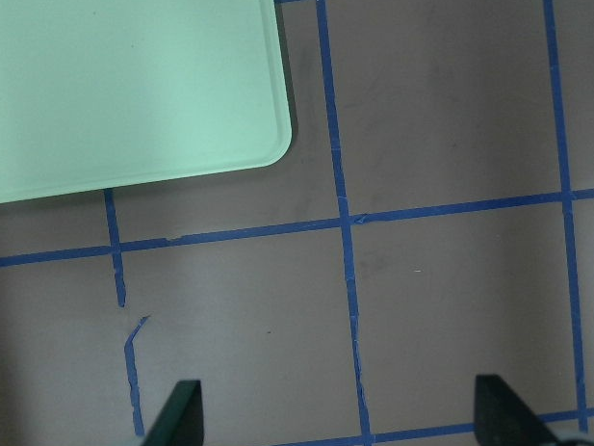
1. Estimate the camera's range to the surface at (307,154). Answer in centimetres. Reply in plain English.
Measured from the camera, the surface at (307,154) is 46.5 centimetres away.
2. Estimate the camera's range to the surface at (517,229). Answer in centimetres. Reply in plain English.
Measured from the camera, the surface at (517,229) is 47.0 centimetres away.
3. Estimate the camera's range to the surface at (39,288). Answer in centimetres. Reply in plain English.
Measured from the camera, the surface at (39,288) is 47.3 centimetres away.
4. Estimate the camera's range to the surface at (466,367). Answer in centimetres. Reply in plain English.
Measured from the camera, the surface at (466,367) is 47.9 centimetres away.
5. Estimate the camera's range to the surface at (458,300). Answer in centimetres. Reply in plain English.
Measured from the camera, the surface at (458,300) is 47.5 centimetres away.
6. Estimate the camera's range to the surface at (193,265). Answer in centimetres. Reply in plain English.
Measured from the camera, the surface at (193,265) is 47.2 centimetres away.
